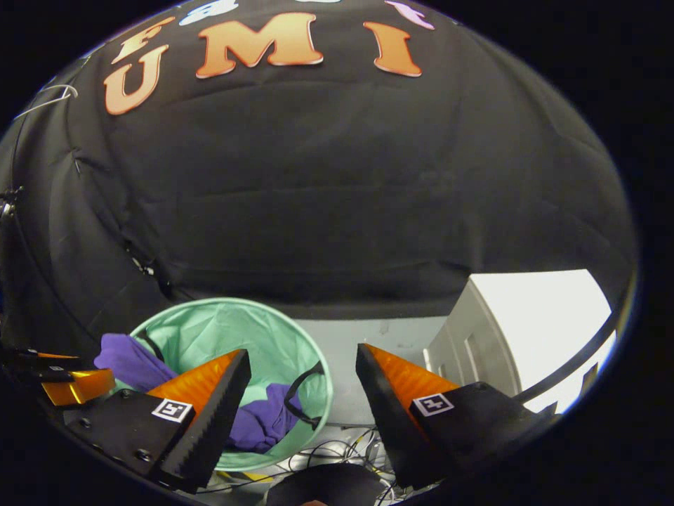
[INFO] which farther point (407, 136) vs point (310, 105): Point (407, 136).
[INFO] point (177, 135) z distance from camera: 46.4 centimeters.
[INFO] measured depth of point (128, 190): 52.6 centimeters.
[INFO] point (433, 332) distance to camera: 103.7 centimeters.
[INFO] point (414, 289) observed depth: 100.5 centimeters.
